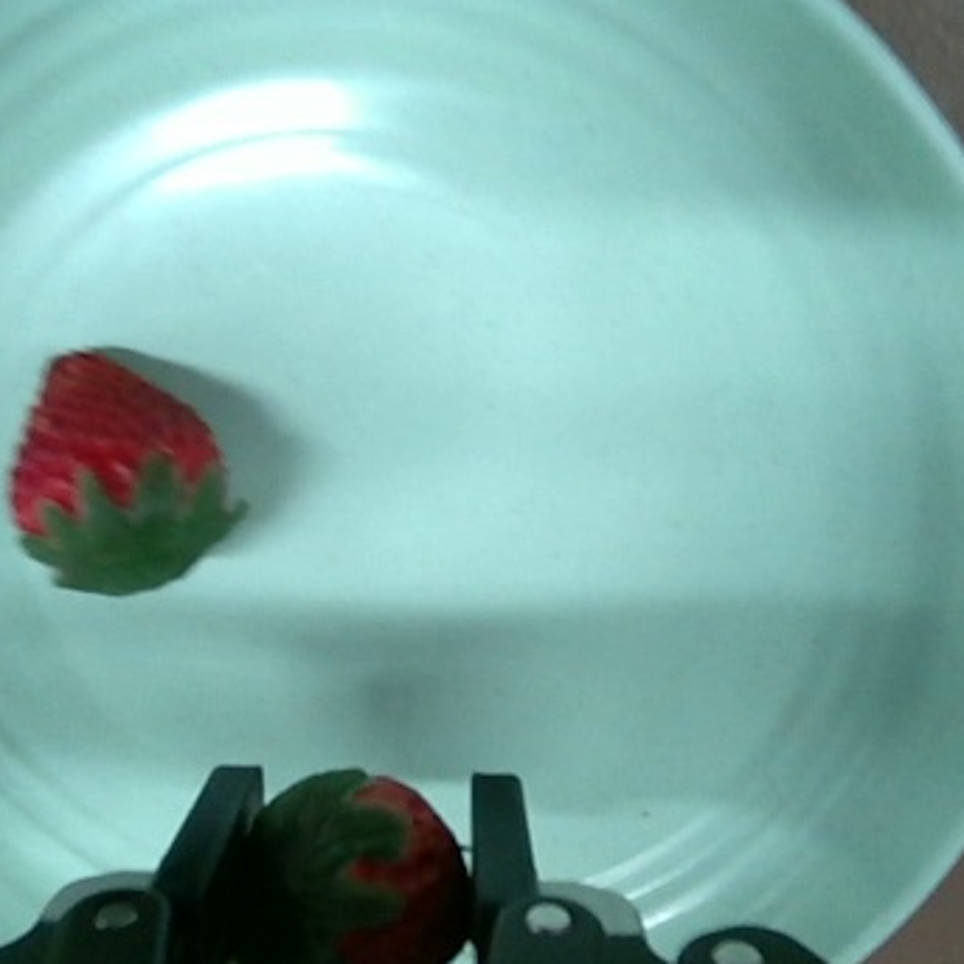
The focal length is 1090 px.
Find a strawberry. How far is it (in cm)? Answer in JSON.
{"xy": [358, 912], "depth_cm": 12.7}
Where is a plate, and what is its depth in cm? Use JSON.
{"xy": [928, 279], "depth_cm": 13.2}
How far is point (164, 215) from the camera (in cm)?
15.9
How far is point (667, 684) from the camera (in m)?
0.174
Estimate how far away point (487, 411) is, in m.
0.163
